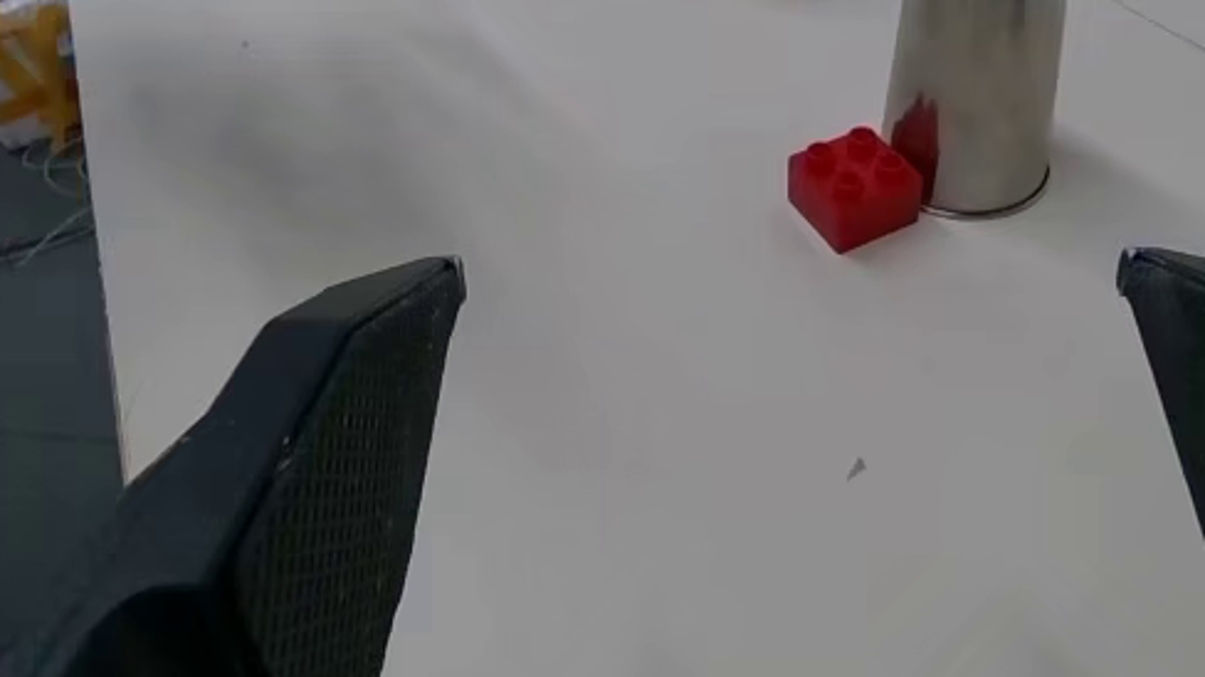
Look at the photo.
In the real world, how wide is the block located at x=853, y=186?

0.036 m

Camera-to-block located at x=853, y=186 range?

0.290 m

